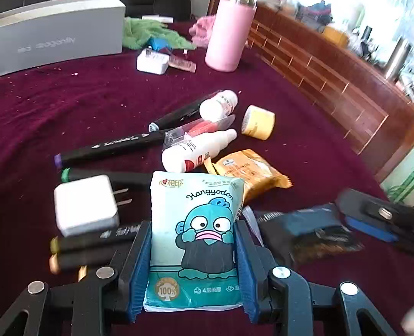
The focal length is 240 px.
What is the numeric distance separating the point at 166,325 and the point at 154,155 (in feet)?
0.552

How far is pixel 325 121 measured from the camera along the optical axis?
39.6cm

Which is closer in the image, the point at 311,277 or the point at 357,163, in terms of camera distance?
the point at 311,277

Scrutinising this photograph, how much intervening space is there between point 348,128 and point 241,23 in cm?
69.5

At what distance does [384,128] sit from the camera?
2.269 ft

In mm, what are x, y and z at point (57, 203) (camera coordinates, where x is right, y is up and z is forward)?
(-118, -29, 159)

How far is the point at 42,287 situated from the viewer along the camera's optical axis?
0.058 m

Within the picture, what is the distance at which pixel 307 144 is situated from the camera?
0.333 metres

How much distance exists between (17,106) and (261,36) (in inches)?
43.91

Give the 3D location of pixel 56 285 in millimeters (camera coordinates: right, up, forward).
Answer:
(-113, -90, 136)

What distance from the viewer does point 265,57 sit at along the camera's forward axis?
3.440 ft

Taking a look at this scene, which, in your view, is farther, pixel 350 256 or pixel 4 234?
pixel 350 256

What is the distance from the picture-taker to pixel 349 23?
2.496ft

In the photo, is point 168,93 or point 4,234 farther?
point 168,93

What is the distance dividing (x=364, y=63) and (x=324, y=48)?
181mm

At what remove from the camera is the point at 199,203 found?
11.0 cm

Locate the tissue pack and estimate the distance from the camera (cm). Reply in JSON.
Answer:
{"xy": [196, 243], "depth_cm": 9.9}

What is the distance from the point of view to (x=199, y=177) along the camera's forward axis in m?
0.118
